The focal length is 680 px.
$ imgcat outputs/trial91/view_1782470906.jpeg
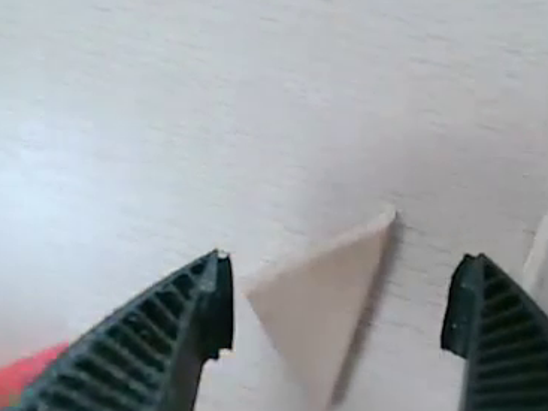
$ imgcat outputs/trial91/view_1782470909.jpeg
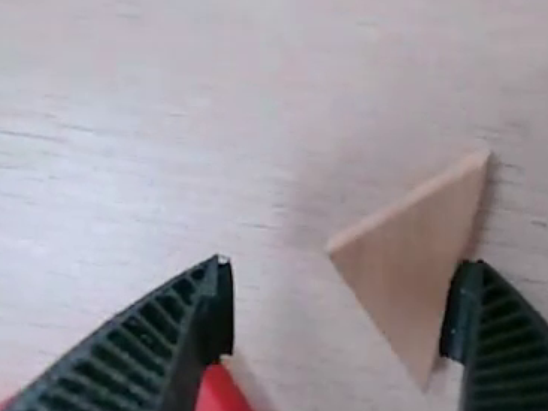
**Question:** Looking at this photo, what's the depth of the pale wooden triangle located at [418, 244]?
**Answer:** 13.3 cm

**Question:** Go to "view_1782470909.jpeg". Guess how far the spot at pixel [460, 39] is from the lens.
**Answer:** 12.4 cm

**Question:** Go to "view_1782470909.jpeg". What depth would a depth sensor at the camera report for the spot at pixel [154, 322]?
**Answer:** 11.3 cm

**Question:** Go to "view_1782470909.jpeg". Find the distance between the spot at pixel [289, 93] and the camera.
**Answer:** 13.4 cm

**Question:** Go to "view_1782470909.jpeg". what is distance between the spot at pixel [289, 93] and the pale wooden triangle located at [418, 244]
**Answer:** 3.9 cm

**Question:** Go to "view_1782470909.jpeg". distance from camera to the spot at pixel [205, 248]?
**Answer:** 14.7 cm

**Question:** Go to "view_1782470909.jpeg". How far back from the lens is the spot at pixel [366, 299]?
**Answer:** 13.8 cm

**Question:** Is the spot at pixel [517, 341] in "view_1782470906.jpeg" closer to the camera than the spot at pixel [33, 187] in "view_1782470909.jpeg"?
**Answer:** yes

